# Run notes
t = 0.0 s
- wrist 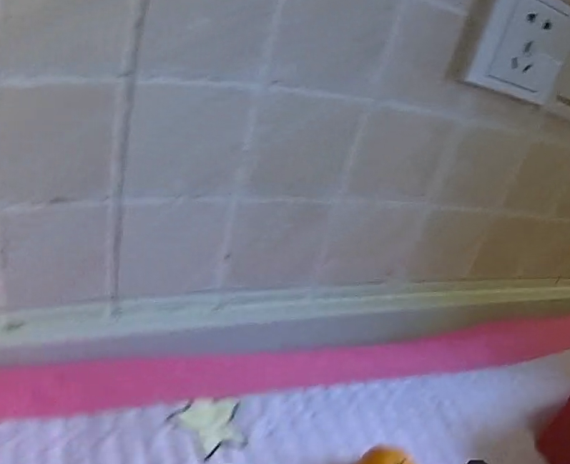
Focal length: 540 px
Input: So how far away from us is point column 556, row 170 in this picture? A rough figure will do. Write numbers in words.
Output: four hundred thirty-one millimetres
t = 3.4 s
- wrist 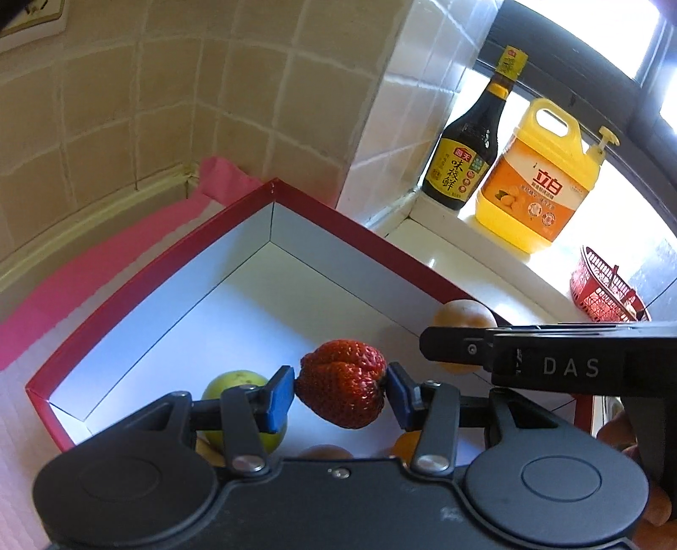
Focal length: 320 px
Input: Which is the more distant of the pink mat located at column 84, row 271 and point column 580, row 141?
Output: point column 580, row 141
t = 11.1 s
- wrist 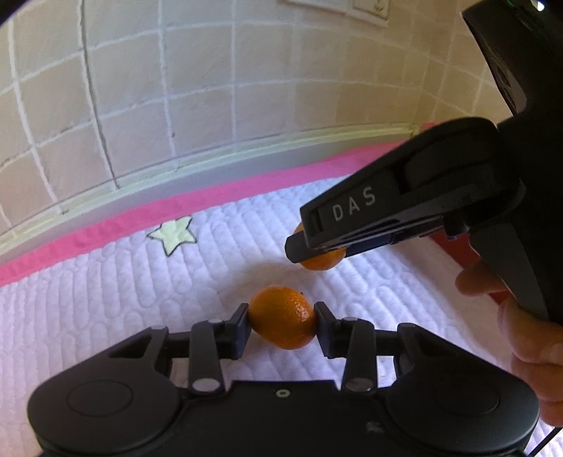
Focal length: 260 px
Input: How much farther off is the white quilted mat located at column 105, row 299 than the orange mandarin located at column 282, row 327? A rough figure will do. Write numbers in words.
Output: fifty millimetres
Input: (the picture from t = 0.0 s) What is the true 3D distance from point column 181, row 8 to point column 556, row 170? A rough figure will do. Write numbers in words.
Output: three hundred forty-two millimetres
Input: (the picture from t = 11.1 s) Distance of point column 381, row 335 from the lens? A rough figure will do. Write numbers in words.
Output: ninety-four millimetres
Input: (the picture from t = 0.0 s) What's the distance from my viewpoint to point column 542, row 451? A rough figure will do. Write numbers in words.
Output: three hundred thirty-nine millimetres
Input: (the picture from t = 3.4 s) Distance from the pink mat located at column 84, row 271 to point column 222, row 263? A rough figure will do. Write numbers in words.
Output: one hundred thirty-six millimetres
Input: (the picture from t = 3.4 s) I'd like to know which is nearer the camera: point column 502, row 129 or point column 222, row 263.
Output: point column 222, row 263
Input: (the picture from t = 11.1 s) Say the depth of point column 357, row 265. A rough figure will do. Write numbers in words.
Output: two hundred twenty millimetres
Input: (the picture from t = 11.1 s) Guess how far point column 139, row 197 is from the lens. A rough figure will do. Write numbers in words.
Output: two hundred fifty-two millimetres
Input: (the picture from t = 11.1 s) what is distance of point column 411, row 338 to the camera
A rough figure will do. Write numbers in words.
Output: eighty-one millimetres
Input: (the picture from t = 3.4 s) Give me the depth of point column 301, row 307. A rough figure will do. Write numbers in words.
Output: two hundred forty-five millimetres
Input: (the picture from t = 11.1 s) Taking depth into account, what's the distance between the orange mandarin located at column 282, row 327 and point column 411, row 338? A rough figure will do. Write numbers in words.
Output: sixty-three millimetres
